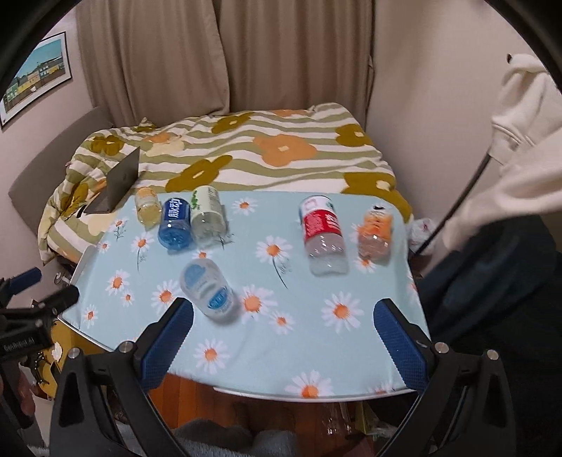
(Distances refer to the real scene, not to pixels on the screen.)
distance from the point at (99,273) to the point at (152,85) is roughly 158 cm
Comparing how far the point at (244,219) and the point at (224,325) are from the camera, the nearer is the point at (224,325).
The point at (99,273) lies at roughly 35 cm from the camera.
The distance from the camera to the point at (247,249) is 38 cm.
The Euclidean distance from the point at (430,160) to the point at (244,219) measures 79 cm.
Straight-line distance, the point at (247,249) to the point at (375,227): 22 cm.
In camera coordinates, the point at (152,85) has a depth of 111 cm.
